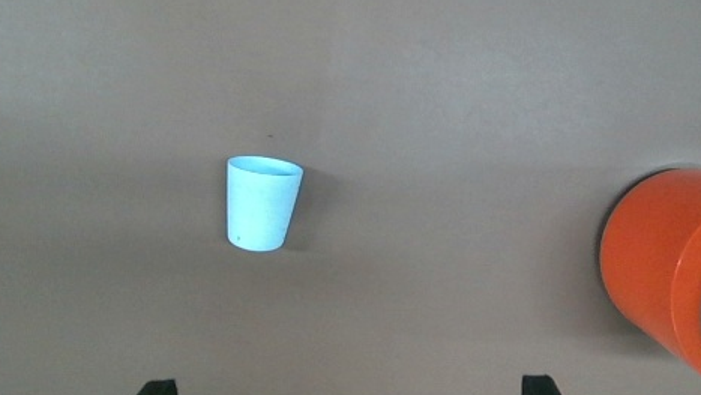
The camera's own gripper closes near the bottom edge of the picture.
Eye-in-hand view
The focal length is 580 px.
Test item: indicate whether the light-blue cup near (260, 182) is located left or right of the gripper.
left
Along the approach direction, how far must the gripper still advance to reach the light-blue cup near (260, 182)?
39.9 cm
